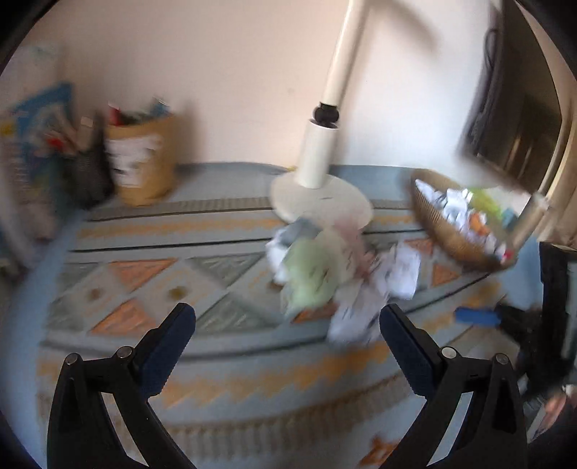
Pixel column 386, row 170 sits forty-two centimetres from the camera.
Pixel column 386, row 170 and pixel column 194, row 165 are thirty-seven centimetres apart.
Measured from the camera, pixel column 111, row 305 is sixteen centimetres away.
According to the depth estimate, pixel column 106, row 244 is twenty centimetres from the camera.
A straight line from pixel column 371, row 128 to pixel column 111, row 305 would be forty-seven centimetres long.
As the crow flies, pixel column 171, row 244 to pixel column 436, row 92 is fifty-four centimetres.
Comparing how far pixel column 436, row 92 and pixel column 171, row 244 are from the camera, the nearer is pixel column 171, row 244.
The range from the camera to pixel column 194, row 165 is thirty-three centimetres.
